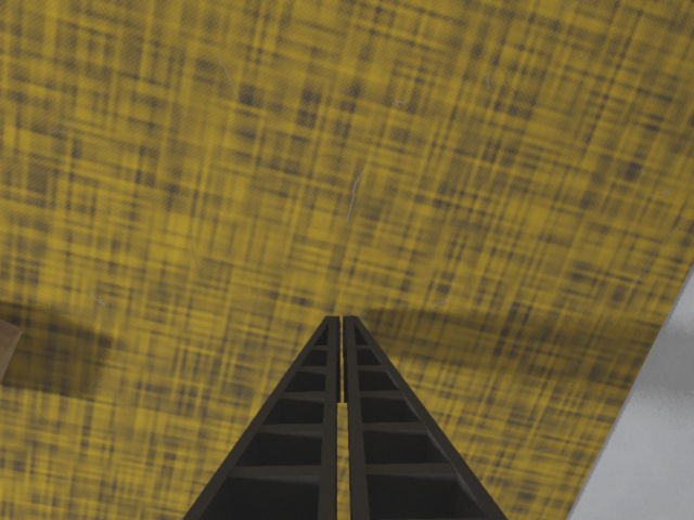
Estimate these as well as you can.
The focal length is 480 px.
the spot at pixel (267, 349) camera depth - 161 mm.
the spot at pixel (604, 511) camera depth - 189 mm.
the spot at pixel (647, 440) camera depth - 180 mm.
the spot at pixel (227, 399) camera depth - 166 mm.
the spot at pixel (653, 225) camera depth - 153 mm.
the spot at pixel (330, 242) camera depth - 151 mm.
